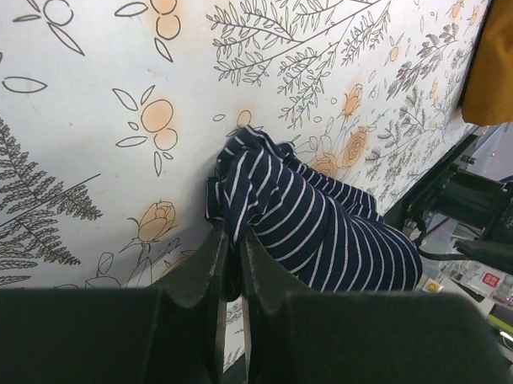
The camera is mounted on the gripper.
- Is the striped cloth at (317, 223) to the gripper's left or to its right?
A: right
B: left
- A
